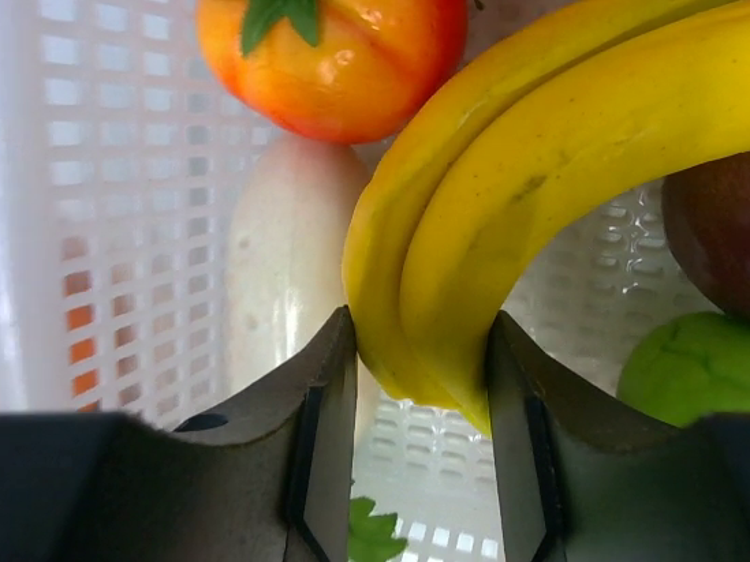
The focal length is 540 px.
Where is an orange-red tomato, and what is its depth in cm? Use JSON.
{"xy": [392, 17], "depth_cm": 13.5}
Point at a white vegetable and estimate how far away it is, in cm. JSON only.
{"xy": [295, 206], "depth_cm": 17.2}
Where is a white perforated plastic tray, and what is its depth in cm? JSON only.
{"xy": [122, 153], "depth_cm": 16.1}
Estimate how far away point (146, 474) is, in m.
0.04
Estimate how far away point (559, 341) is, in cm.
20.7
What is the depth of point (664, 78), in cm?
9.7
